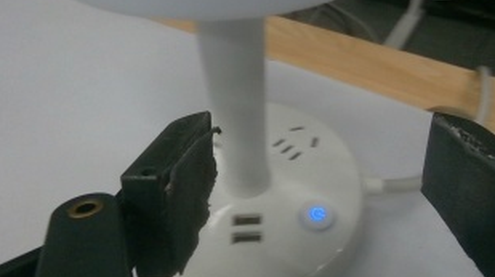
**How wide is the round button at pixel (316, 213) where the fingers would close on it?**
1.6 cm

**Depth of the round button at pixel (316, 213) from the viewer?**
16.0 cm

